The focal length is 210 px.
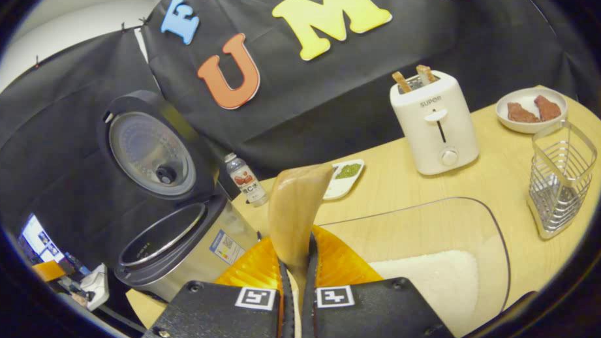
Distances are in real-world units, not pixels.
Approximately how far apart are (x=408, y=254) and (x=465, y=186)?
0.525ft

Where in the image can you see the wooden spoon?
(296, 205)

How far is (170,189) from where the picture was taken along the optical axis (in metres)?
0.32

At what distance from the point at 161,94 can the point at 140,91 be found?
82.6 cm

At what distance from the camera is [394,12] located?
0.41 meters

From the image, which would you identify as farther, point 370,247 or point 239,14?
point 239,14

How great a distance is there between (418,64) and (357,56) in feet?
0.65

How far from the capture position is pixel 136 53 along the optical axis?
709 mm

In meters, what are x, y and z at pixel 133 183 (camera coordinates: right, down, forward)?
(-0.330, 0.044, 0.317)

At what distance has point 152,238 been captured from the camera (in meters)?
0.28

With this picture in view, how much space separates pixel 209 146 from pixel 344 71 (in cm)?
70.4

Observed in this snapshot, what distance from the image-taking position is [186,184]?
301mm

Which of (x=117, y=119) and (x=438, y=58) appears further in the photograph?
(x=438, y=58)

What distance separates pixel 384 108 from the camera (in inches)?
23.63

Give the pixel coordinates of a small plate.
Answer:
(531,110)

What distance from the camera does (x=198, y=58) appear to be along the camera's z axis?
0.71 meters

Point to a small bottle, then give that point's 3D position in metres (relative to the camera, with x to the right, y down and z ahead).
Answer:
(244, 179), at (-0.152, 0.033, 0.556)

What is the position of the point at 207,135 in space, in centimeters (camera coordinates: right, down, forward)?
(-42.3, -16.7, 87.6)

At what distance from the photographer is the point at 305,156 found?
781 millimetres

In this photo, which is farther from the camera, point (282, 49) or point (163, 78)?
point (163, 78)

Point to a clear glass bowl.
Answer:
(449, 234)
